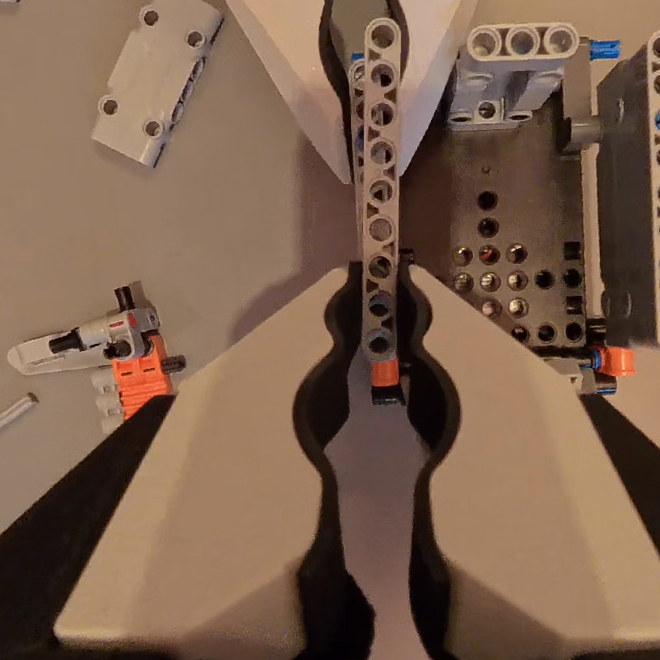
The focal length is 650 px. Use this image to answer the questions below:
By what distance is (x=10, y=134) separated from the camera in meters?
0.23

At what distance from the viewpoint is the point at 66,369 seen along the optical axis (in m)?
0.23

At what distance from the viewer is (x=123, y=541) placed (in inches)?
2.92

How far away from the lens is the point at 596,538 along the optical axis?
7.1 cm

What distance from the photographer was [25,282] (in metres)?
0.24
